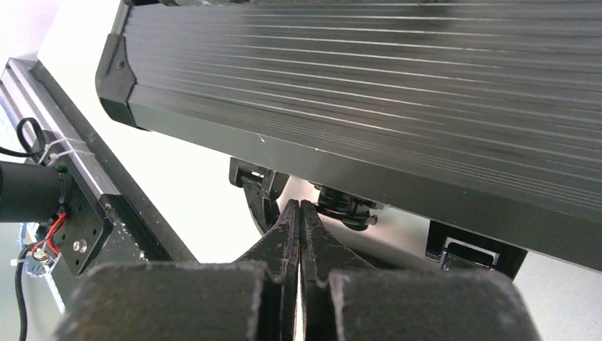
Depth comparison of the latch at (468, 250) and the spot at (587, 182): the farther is the latch at (468, 250).
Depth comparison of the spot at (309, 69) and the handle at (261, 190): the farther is the handle at (261, 190).
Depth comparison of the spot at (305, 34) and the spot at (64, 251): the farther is the spot at (64, 251).
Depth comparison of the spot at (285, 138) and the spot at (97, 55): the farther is the spot at (97, 55).
